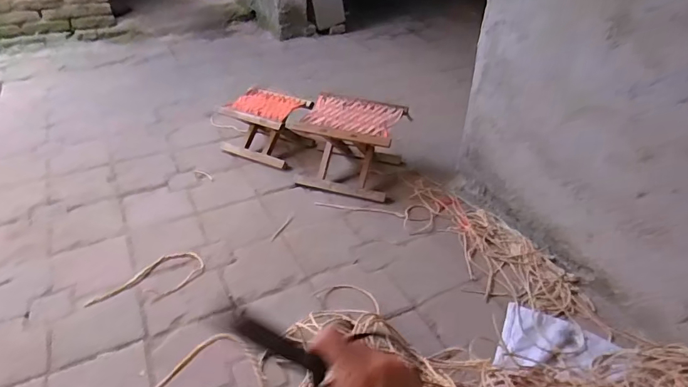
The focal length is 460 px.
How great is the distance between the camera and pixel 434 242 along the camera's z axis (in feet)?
4.50

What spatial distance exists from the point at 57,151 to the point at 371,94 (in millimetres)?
1491

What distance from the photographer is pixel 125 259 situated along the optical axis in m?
1.28

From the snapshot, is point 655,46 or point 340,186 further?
point 340,186

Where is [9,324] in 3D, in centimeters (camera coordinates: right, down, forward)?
(-80.1, 31.4, 109.7)

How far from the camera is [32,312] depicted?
1.13 meters

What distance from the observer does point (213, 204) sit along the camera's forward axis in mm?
1494

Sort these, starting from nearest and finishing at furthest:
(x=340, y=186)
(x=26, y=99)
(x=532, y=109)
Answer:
(x=532, y=109), (x=340, y=186), (x=26, y=99)

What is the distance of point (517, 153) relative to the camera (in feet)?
4.37

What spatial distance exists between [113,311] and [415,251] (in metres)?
0.81

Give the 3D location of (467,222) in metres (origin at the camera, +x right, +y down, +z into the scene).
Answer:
(0.389, 0.092, 1.449)

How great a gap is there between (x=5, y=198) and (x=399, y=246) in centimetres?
128.1

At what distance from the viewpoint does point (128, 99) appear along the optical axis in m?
2.13

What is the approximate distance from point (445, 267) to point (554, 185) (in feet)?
1.22

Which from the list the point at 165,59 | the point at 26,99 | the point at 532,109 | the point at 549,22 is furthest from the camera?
the point at 165,59

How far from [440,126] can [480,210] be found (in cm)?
78.8

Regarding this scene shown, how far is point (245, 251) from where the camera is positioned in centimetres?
131.2

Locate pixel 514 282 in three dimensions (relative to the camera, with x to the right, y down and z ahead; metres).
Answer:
(0.465, 0.242, 1.253)

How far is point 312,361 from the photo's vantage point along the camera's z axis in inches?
13.85

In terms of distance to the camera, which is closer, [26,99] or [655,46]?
[655,46]

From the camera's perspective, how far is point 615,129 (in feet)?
3.41

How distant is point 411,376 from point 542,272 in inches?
41.72

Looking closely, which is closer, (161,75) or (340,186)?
(340,186)
